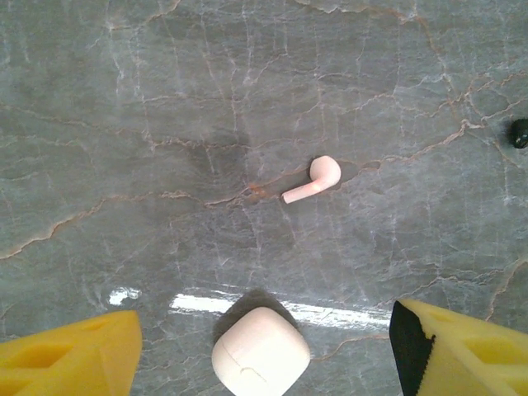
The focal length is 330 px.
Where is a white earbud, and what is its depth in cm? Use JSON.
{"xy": [318, 176], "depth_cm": 16.7}
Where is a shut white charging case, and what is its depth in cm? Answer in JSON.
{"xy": [261, 354], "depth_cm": 16.4}
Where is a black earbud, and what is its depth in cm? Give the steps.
Pixel: (519, 133)
Edges: (517, 120), (517, 148)
Size in pixels = 148 - 120 = 28 px
Actual size ≈ 1.6 cm
Distance = focal length · actual size / size in pixels = 330 · 1.6 / 28 = 18.9 cm
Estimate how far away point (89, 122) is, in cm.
15.8
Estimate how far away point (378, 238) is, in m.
0.184
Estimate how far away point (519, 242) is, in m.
0.196
